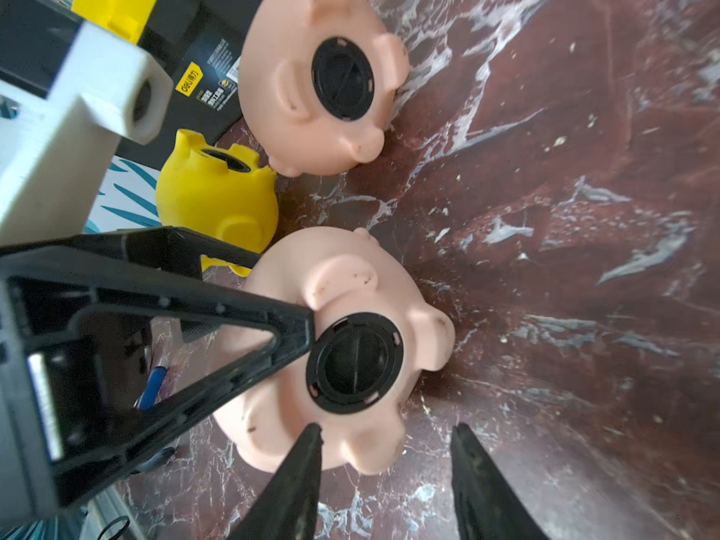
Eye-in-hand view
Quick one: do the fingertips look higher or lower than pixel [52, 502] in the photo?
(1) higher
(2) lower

1

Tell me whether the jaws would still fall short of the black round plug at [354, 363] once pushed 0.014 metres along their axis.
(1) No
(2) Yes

2

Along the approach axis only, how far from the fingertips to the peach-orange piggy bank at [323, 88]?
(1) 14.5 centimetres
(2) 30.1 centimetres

1

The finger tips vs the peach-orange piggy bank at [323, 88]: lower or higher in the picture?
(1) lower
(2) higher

1

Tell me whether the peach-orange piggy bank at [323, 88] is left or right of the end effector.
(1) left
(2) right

1

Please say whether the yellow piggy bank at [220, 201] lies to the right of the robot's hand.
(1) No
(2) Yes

1

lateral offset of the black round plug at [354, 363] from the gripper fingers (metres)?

0.013 metres to the left.

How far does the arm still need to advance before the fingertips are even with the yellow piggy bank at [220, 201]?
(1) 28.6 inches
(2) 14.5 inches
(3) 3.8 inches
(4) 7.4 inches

4

